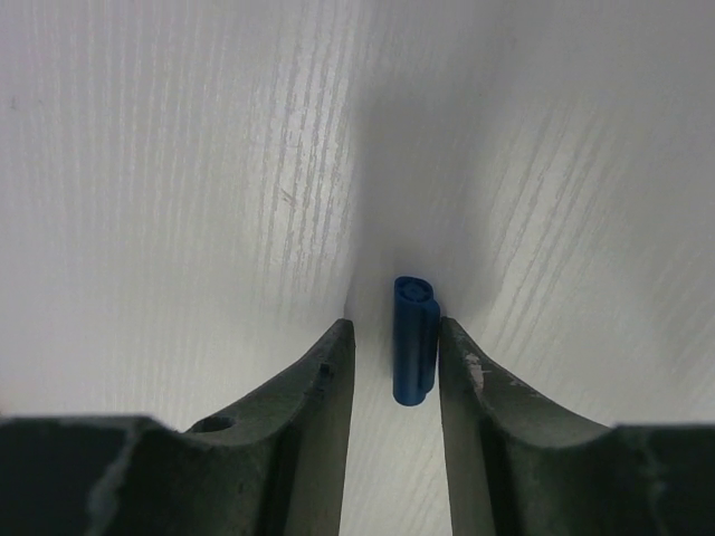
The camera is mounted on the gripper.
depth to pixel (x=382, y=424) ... 16.9 centimeters.
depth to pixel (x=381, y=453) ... 17.6 centimeters.
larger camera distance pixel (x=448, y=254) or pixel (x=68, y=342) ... Pixel (x=68, y=342).
